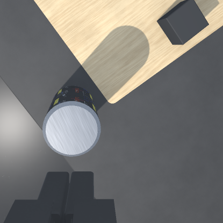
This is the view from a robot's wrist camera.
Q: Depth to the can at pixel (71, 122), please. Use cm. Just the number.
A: 28.9
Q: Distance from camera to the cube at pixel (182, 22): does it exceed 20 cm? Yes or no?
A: Yes
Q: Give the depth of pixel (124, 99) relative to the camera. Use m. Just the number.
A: 0.417
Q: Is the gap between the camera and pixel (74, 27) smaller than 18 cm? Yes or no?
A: No
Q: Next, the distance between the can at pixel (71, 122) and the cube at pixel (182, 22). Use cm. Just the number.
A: 20.3
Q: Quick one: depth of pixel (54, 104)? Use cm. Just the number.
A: 30.6
